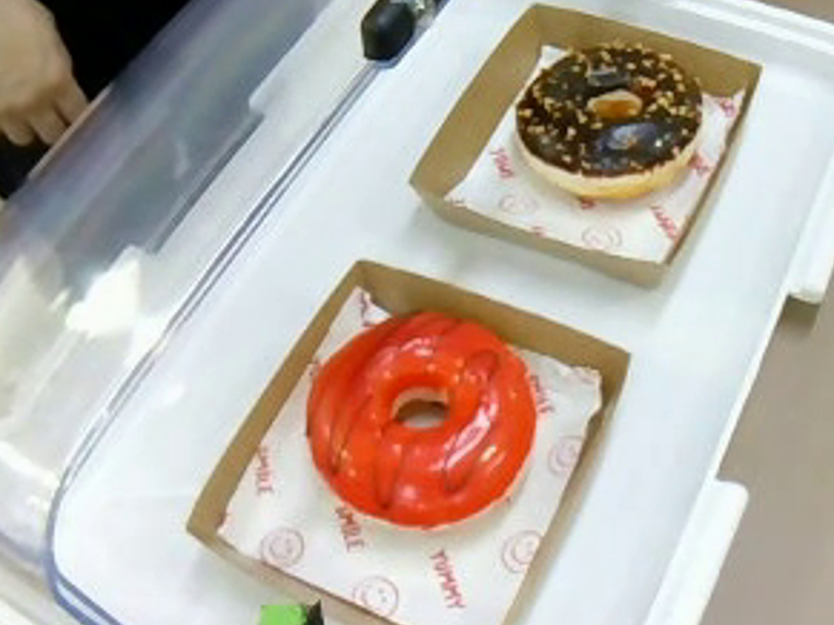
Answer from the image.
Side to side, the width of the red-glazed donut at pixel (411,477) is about 9.1 centimetres.
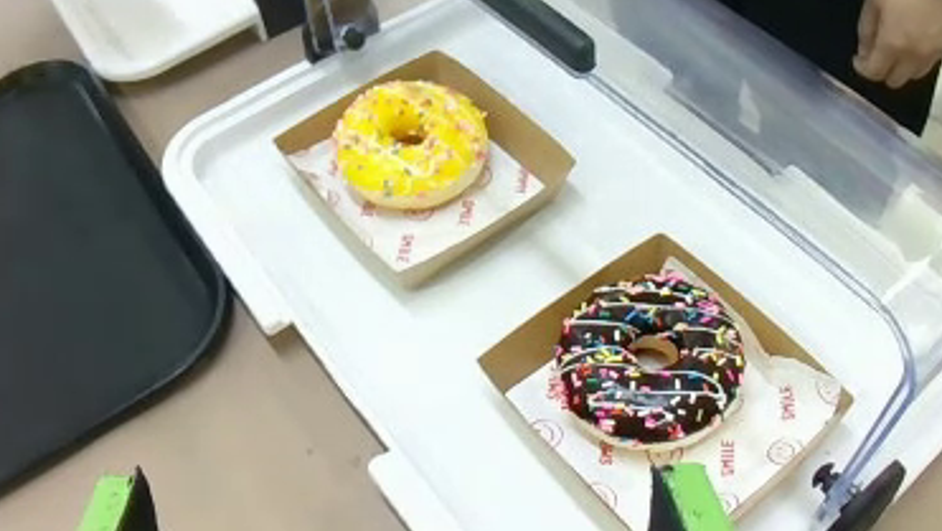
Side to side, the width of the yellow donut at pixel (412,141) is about 9.2 centimetres.
